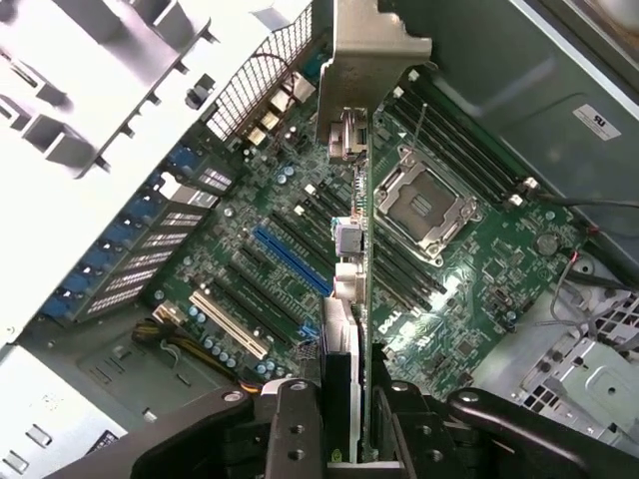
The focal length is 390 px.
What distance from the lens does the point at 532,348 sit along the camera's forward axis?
0.384 metres

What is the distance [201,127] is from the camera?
10.51 inches

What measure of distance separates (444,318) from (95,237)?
0.297m

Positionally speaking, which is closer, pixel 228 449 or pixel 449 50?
pixel 228 449

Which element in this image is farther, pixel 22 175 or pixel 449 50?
pixel 22 175

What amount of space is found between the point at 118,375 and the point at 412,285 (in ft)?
0.820

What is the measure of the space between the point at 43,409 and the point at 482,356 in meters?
0.349

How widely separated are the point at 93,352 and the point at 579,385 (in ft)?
1.152

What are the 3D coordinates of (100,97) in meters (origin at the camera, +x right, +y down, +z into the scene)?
(-0.208, -0.140, 0.371)

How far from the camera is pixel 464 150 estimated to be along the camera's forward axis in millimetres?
361

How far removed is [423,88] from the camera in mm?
356

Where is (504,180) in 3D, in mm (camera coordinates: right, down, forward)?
(173, -60, 362)

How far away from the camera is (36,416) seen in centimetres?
22.1

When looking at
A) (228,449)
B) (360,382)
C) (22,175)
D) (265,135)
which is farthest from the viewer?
(22,175)

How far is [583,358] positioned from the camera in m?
0.292

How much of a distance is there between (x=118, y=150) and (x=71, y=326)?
0.617 ft

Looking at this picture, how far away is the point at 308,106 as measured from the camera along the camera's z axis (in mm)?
358

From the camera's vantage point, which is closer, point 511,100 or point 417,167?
point 511,100

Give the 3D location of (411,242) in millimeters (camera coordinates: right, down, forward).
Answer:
(86, -1, 364)

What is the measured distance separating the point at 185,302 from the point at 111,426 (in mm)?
151

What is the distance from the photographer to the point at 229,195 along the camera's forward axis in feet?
1.190

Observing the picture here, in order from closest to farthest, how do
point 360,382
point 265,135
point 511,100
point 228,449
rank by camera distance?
point 228,449, point 360,382, point 511,100, point 265,135

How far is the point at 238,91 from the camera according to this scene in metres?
0.274
